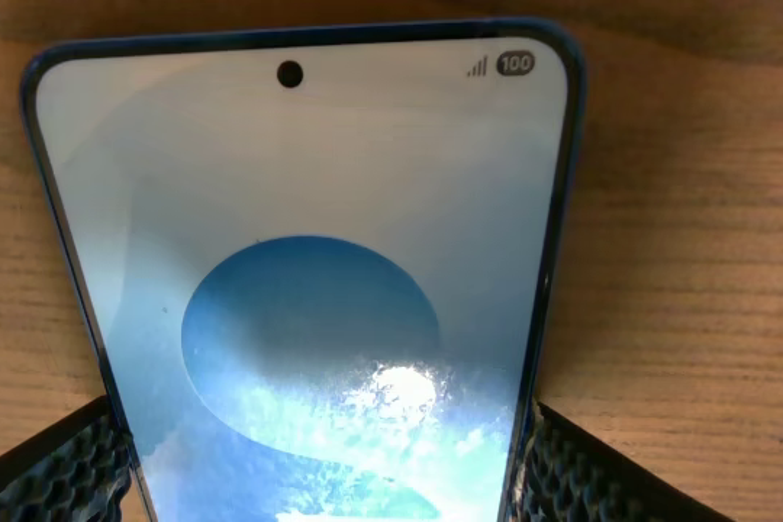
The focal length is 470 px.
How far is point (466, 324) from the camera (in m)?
0.08
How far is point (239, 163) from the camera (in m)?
0.07
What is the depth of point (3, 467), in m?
0.07
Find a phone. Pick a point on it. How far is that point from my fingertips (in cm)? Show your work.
Where the fingertips would meet: at (319, 428), depth: about 9.5 cm
Phone: at (306, 176), depth: about 6.9 cm
Ahead = object depth - fingertip depth = 6.9 - 9.5 = -2.6 cm
Right of the fingertips: about -0.2 cm
Down from the fingertips: about -4.6 cm
Distance = sqrt(ahead^2 + right^2 + down^2) = sqrt((-2.6)^2 + (-0.2)^2 + (-4.6)^2) = 5.3 cm
